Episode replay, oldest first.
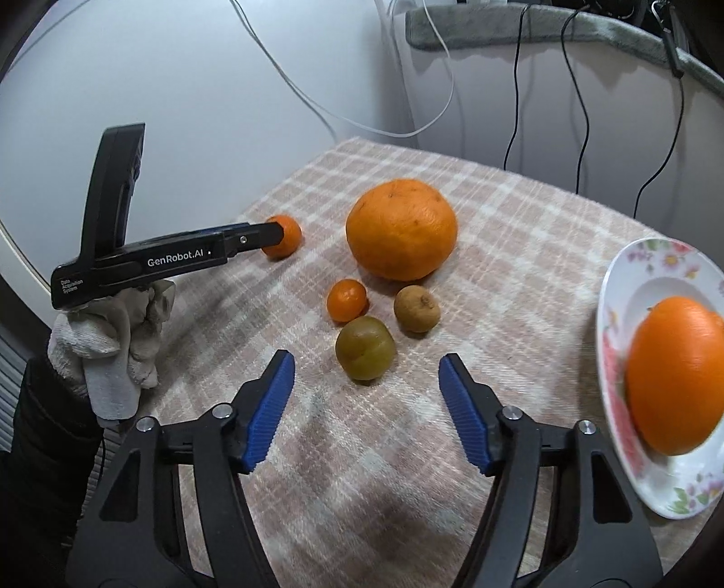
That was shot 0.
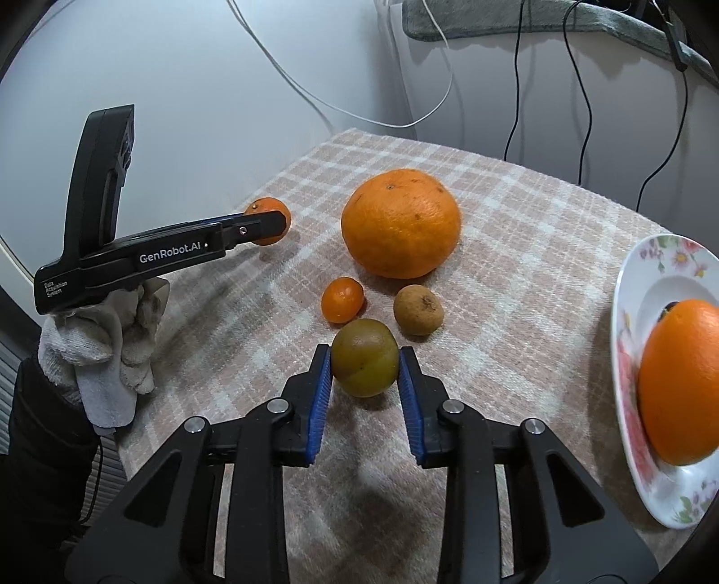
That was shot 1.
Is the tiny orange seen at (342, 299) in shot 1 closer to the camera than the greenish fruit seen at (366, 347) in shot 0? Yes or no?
No
